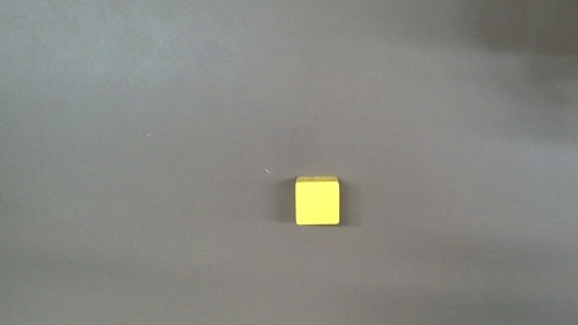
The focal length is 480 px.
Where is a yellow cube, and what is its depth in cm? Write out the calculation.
Location: (316, 194)
Edges: (317, 177), (317, 225)
Size in pixels = 225 - 177 = 48 px
Actual size ≈ 5.4 cm
Distance = focal length * actual size / size in pixels = 480 * 5.4 / 48 = 54.0 cm
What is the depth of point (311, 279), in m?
0.605
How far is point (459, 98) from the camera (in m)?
0.568
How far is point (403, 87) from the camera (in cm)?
56.6
